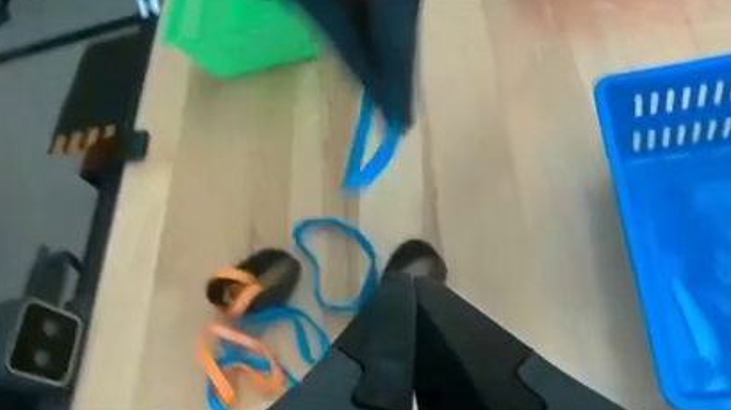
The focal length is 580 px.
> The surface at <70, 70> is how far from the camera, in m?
2.021 m
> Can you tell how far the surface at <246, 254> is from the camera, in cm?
36.1 cm
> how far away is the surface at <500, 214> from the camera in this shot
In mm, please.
320 mm
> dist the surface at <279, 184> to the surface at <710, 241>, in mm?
247 mm
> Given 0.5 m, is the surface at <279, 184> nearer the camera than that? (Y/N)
Y
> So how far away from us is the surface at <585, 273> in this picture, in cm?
29.0 cm
